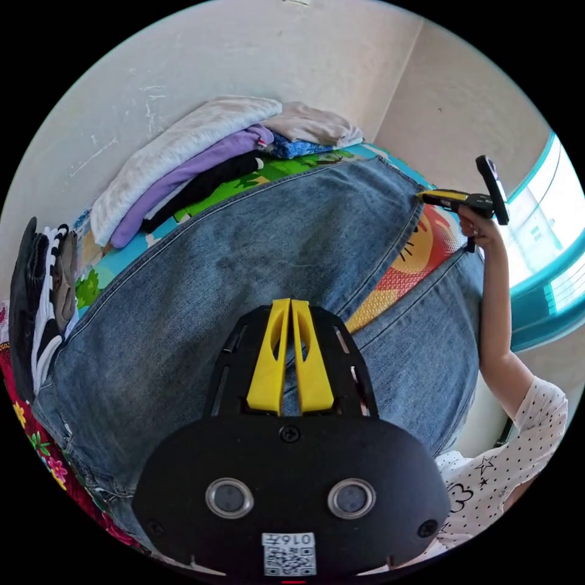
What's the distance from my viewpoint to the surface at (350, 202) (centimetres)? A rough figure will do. 33
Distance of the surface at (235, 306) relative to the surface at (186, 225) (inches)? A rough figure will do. 8
